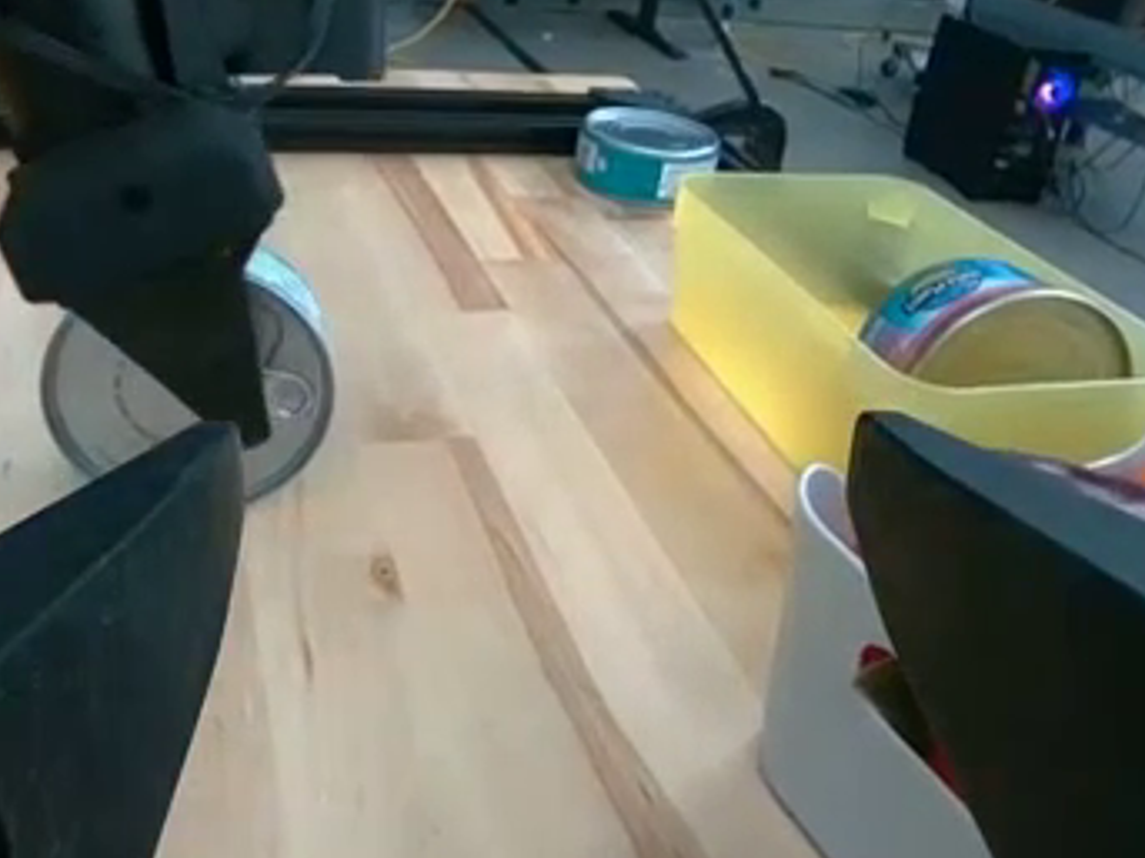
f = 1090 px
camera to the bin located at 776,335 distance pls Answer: ~406 millimeters.
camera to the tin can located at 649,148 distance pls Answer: ~633 millimeters.
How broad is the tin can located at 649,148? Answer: ~82 millimeters.
